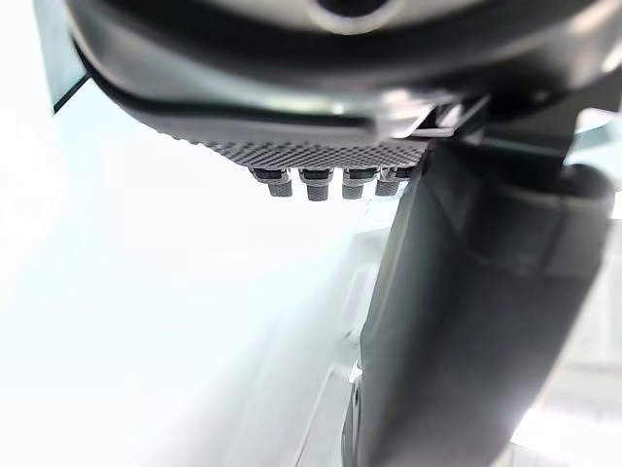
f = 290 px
[request] Okay, the surface at (529, 338) versus the surface at (359, 161): which one's closer to the camera? Use a full sentence.
[reply] Of the surface at (359, 161) and the surface at (529, 338), the one nearer the lens is the surface at (529, 338).
[request] Okay, the surface at (467, 16) versus the surface at (285, 185): which one's closer to the camera? Use a full sentence.
[reply] Of the surface at (285, 185) and the surface at (467, 16), the one nearer the lens is the surface at (467, 16).
[request] Okay, the surface at (307, 157) versus the surface at (489, 151): which one's closer to the camera? Use a full sentence.
[reply] Of the surface at (489, 151) and the surface at (307, 157), the one nearer the lens is the surface at (489, 151).
[request] I'd like the distance from the camera to the surface at (454, 123). Use a full sentence.
[reply] The distance between the camera and the surface at (454, 123) comes out to 5.3 cm.
[request] distance from the surface at (467, 16) to the surface at (285, 185)? Use a full sentence.
[reply] distance from the surface at (467, 16) to the surface at (285, 185) is roughly 10.6 cm
